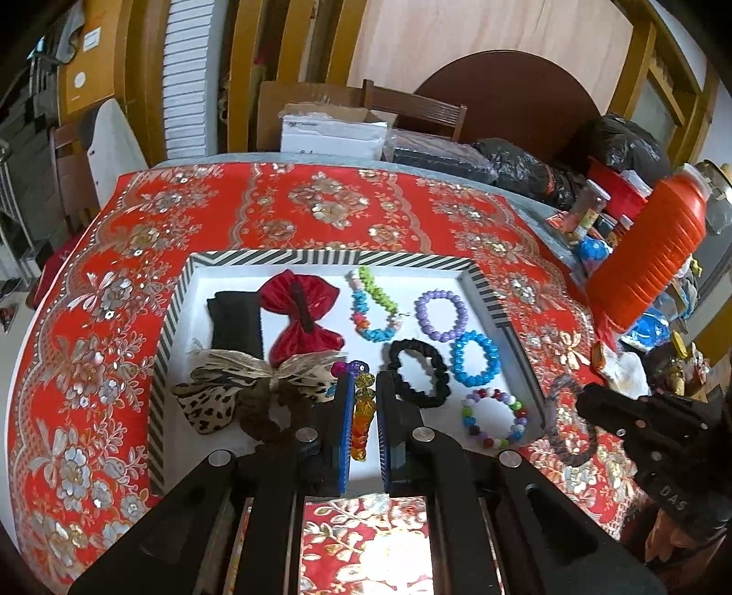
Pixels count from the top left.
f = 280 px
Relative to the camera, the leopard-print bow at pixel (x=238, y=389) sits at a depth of 7 inches.
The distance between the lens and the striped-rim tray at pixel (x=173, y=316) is 8 inches.
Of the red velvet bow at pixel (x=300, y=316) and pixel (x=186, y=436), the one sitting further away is the red velvet bow at pixel (x=300, y=316).
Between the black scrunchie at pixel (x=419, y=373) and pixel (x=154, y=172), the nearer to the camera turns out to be the black scrunchie at pixel (x=419, y=373).
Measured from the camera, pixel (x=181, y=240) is 12 inches away.
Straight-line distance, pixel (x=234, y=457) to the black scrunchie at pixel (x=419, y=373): 8 inches.
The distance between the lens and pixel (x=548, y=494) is 2 inches.
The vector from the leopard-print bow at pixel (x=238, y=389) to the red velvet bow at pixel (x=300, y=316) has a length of 4 inches.
